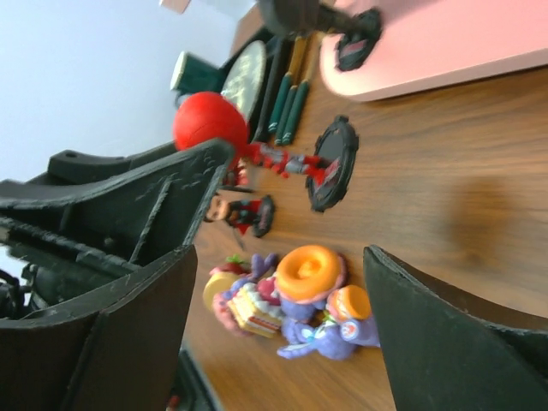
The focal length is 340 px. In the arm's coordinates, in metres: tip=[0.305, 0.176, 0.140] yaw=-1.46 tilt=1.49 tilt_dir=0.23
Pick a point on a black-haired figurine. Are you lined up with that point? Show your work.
Black-haired figurine: pixel (242, 214)
Spot straight below the gripper: (449, 296)
Error right in the image ~ -0.223 m
Error up in the image ~ 0.158 m
Image right, in the arm's axes = (cos(yaw), sin(yaw)) = (cos(-1.46), sin(-1.46)) = (0.111, -0.994)
Image up, in the arm's axes = (-sin(yaw), cos(yaw)) = (0.994, 0.111)
Move = error right * image right + error up * image up = -0.223 * (0.111, -0.994) + 0.158 * (0.994, 0.111) = (0.132, 0.239) m
Goal = tip + move = (0.305, 0.176) + (0.132, 0.239) = (0.437, 0.415) m
Distance to move = sqrt(0.132**2 + 0.239**2) = 0.273 m
Lined up (within 0.02 m)? 0.273 >= 0.02, so no
